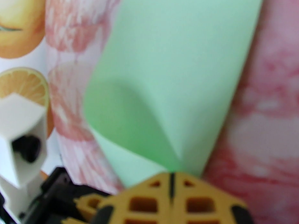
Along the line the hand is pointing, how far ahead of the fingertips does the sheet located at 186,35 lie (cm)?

approx. 2.7 centimetres

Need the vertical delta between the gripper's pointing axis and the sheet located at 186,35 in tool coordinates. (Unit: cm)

6.1 centimetres up

